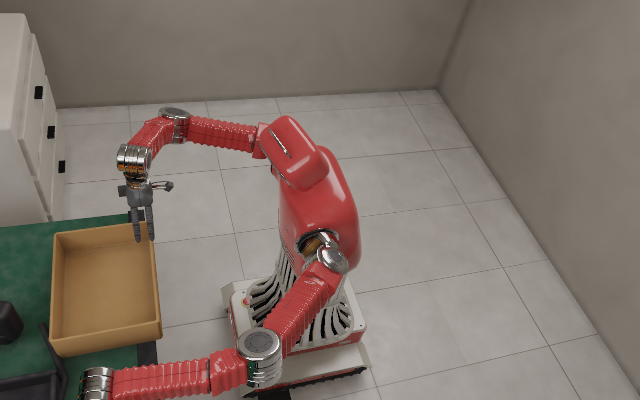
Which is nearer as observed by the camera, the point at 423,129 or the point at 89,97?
the point at 89,97

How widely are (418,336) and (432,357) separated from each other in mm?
111

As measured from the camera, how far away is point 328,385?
7.005 feet

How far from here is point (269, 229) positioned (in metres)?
2.621

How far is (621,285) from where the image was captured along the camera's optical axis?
2360mm

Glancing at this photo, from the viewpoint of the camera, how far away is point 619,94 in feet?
7.412

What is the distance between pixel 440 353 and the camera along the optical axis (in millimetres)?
2315

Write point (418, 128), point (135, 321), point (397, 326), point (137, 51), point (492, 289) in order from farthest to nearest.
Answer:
point (418, 128) > point (137, 51) > point (492, 289) > point (397, 326) > point (135, 321)

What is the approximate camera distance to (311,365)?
2.042 metres

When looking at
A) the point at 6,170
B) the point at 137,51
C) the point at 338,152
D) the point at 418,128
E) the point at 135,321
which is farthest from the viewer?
the point at 418,128

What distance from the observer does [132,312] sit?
141.0 cm

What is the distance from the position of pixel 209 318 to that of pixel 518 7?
2.304m

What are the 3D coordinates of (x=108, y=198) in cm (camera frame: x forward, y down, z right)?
(258.6, -0.8, -107.6)

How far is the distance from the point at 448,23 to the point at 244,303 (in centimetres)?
227.5

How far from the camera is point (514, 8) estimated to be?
9.280ft

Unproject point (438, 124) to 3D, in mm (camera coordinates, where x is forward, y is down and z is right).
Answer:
(3424, -508, 798)

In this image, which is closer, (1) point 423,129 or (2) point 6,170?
(2) point 6,170

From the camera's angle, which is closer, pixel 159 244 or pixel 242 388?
pixel 242 388

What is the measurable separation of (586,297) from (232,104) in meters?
2.289

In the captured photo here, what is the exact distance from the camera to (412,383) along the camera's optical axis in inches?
86.61

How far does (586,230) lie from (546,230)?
0.905 ft

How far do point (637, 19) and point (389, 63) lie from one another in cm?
152.7

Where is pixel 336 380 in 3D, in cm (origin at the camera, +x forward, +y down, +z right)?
(215.5, 76.5, 7.0)
